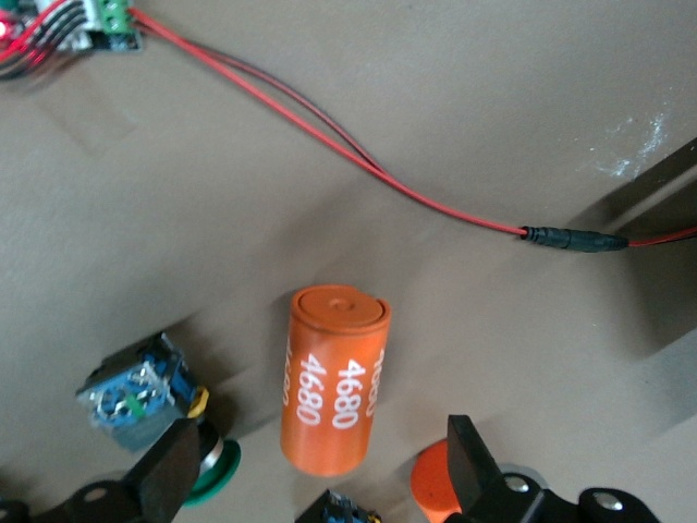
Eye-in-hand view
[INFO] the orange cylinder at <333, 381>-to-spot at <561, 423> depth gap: 3.7 inches
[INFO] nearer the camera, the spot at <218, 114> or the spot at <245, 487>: The spot at <218, 114>
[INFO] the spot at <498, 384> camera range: 9.8 inches
